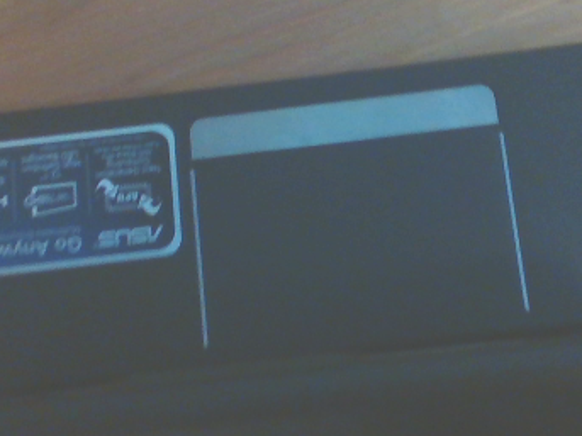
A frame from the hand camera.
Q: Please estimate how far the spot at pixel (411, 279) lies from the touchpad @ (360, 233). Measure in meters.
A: That's roughly 0.02 meters.
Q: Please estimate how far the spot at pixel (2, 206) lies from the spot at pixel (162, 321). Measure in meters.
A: That's roughly 0.05 meters.
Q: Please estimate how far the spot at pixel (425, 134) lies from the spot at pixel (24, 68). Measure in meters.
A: That's roughly 0.12 meters.
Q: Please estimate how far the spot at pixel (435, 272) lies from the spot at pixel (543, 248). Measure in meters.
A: That's roughly 0.03 meters.
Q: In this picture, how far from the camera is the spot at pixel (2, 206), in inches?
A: Approximately 11 inches.
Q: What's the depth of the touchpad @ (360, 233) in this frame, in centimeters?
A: 27 centimeters or so.
